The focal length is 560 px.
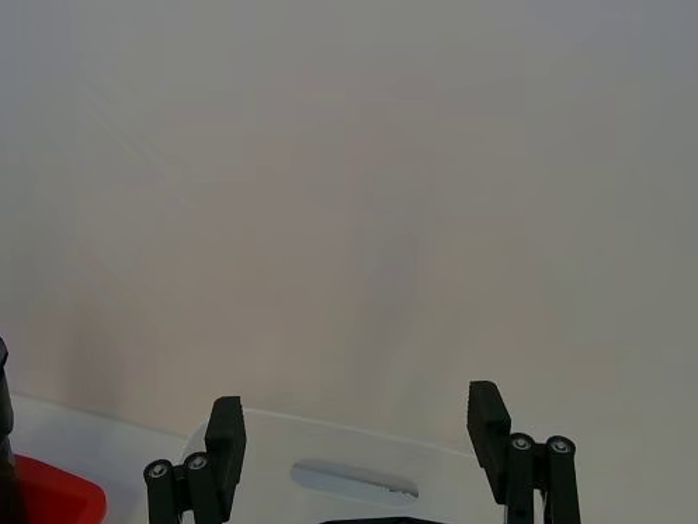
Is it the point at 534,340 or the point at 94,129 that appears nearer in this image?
the point at 94,129

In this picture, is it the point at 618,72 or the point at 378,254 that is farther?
the point at 378,254

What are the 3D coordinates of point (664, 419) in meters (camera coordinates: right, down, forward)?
(0.196, 0.098, 0.349)

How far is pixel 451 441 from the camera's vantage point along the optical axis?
391mm

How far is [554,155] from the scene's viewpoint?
26.7cm

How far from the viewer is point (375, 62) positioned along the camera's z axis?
25.7 centimetres

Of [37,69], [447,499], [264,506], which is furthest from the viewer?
[264,506]

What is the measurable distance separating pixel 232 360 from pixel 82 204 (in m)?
0.142

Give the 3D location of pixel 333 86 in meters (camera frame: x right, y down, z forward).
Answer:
(-0.008, -0.086, 0.267)

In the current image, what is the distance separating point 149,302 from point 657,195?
0.307 metres

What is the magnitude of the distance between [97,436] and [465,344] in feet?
0.955

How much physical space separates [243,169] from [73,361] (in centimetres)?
22.4

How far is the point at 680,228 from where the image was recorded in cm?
27.7

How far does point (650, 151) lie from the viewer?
25.8 centimetres

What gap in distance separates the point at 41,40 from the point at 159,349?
0.693ft

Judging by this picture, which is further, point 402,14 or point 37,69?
point 37,69

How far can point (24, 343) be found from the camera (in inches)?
16.17

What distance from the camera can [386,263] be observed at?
1.048 ft

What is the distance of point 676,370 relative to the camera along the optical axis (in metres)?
0.326

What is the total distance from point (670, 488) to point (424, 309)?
8.61 inches

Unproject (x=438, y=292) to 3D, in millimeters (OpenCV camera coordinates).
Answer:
(52, 18, 325)

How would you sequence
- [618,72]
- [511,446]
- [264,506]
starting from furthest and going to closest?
1. [264,506]
2. [618,72]
3. [511,446]

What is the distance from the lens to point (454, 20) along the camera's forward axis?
241 mm
